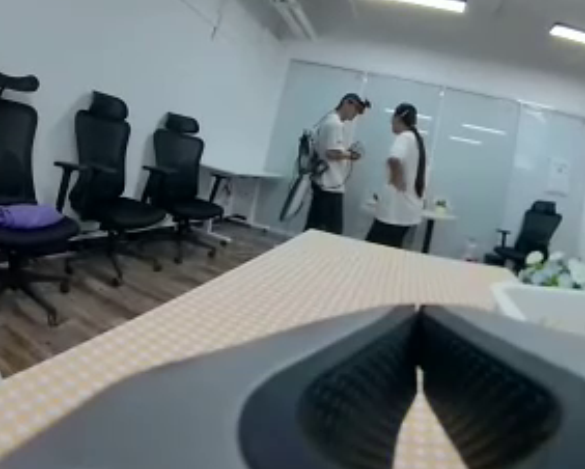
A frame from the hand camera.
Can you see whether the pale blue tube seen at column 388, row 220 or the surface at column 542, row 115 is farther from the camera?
not in frame

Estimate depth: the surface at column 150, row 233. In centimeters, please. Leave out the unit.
305

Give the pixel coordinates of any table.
column 260, row 304

